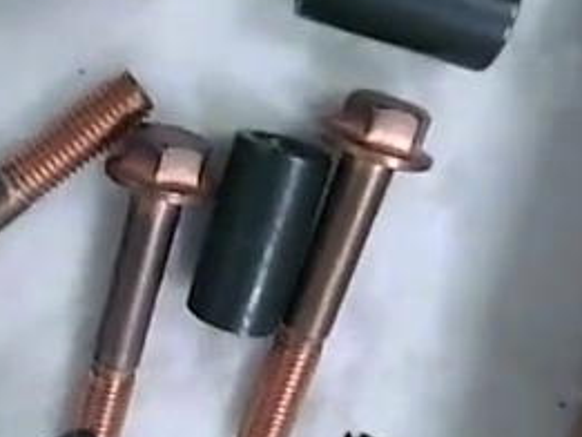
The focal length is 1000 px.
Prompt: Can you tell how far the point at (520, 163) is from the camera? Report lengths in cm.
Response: 19.4 centimetres

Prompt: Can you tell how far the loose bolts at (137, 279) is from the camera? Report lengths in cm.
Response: 18.3 centimetres

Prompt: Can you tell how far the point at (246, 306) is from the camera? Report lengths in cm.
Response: 18.3 centimetres

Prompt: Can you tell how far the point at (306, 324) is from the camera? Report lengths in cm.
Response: 18.8 centimetres

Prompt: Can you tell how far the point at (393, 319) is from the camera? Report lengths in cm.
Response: 20.1 centimetres

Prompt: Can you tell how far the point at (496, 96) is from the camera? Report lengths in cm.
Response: 19.0 centimetres

